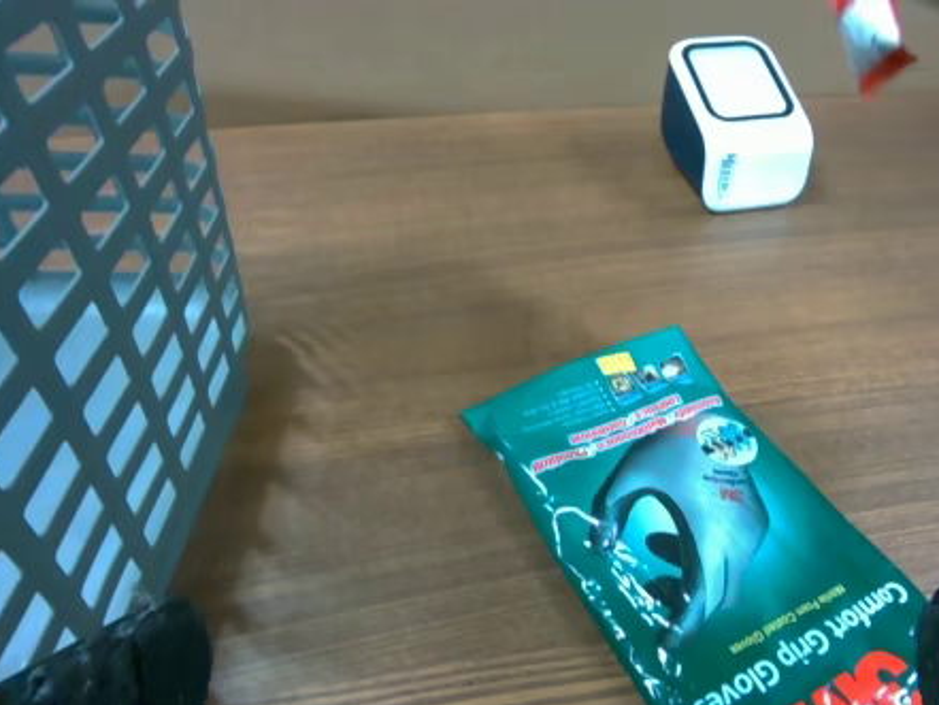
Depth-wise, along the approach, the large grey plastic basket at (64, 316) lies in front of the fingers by 11 centimetres.
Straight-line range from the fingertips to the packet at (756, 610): 22 centimetres.
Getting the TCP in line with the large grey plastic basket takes 14 centimetres to the left and 0 centimetres up.
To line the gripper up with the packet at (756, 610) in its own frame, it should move 8 centimetres to the right and 14 centimetres down.
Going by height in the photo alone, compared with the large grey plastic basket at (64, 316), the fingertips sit lower.
